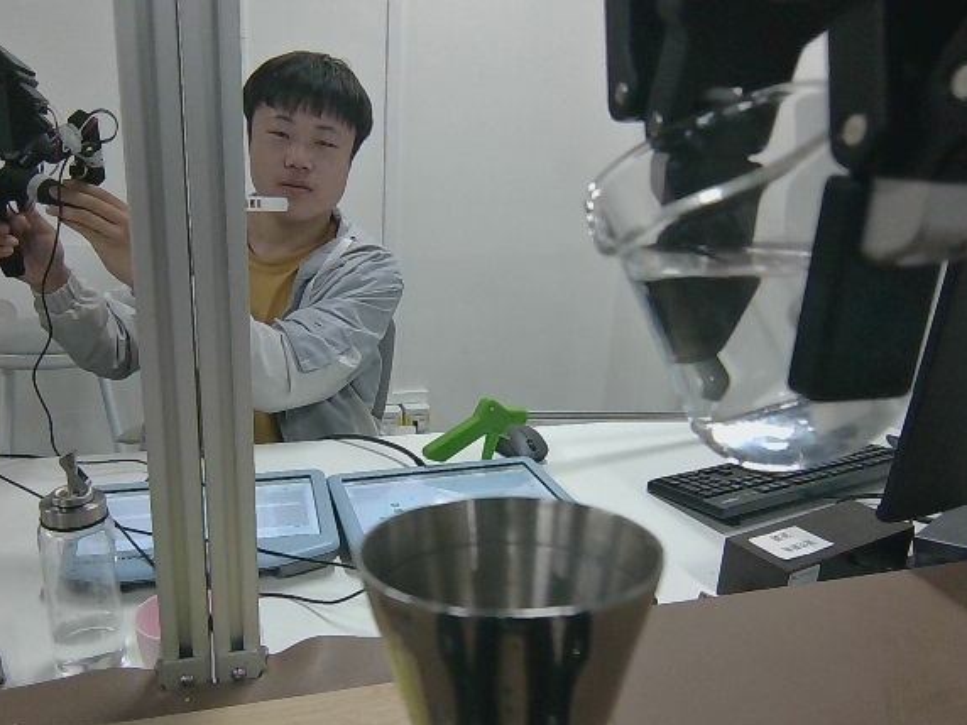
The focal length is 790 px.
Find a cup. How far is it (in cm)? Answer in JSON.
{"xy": [705, 212], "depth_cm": 16.5}
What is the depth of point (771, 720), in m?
0.518
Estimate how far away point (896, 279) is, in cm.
13.7
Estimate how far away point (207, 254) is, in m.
0.442
